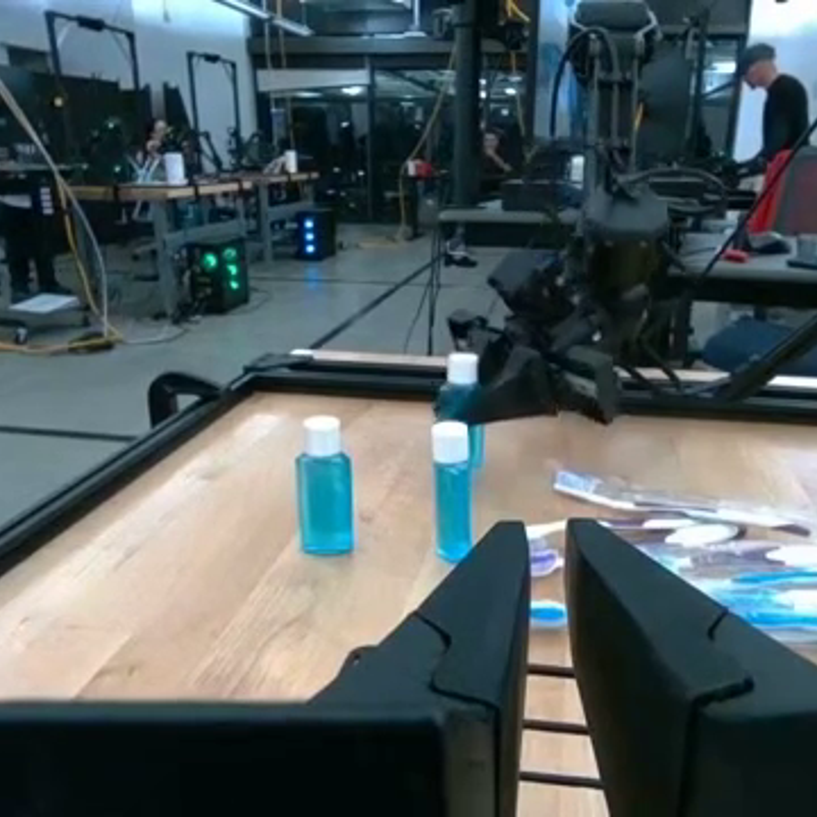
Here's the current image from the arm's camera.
(1) Would moving the gripper 20cm in its pointing direction leave it still before the white cap located at x=450, y=432? True or false?
Solution: True.
(2) left or right for the white cap located at x=450, y=432
Solution: Left.
(3) For alignment with the blue bottle located at x=323, y=466, is a rightward move of the end effector required? True or false?
Solution: False.
